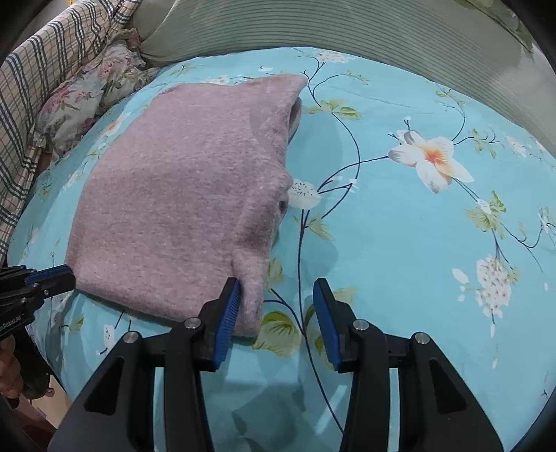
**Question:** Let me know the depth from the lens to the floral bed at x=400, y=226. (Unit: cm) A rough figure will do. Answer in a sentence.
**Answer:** Measured from the camera, the floral bed at x=400, y=226 is 15 centimetres away.

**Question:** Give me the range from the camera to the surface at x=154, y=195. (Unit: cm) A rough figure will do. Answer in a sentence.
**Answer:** The distance from the camera to the surface at x=154, y=195 is 14 centimetres.

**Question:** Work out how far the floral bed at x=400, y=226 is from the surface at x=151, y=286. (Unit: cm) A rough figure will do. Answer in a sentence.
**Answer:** A string stretched from the floral bed at x=400, y=226 to the surface at x=151, y=286 would measure 19 centimetres.

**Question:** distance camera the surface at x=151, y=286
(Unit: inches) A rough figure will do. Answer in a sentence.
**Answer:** From the viewpoint of this photo, the surface at x=151, y=286 is 5 inches away.

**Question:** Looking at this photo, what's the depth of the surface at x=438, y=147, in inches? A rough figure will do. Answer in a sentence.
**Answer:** From the lens, the surface at x=438, y=147 is about 8 inches away.

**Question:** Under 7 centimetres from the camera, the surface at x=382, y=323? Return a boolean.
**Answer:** False

